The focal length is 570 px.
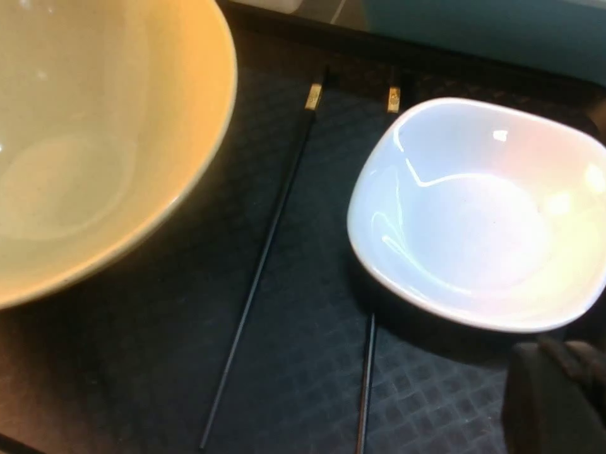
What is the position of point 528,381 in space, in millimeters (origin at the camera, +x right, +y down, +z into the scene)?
(37, 25, 92)

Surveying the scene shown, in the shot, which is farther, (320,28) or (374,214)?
(320,28)

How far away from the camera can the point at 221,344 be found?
297mm

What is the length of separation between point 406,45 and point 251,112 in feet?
0.36

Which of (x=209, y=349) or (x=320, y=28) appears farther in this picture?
(x=320, y=28)

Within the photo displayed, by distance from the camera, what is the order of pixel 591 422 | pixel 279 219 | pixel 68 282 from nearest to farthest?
pixel 591 422 < pixel 68 282 < pixel 279 219

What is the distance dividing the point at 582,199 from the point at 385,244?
10.6cm

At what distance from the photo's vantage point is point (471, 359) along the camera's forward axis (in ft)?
0.91

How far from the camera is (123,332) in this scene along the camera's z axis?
30.6 cm

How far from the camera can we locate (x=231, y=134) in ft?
1.20

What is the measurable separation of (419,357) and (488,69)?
7.48 inches

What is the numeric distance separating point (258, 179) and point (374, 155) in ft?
0.25

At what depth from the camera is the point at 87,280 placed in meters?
0.32

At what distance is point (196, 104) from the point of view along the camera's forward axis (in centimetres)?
26.5

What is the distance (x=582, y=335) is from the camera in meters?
0.27

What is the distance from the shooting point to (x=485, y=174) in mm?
323

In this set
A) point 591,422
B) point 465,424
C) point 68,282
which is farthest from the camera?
point 465,424

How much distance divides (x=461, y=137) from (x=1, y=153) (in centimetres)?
26.7

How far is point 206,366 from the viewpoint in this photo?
292 millimetres

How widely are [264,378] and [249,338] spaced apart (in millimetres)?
23

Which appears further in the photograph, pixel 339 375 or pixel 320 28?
pixel 320 28

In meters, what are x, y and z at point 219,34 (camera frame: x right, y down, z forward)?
(-0.035, -0.081, 0.245)

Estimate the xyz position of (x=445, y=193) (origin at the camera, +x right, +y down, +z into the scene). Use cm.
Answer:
(8.1, -1.9, 32.1)
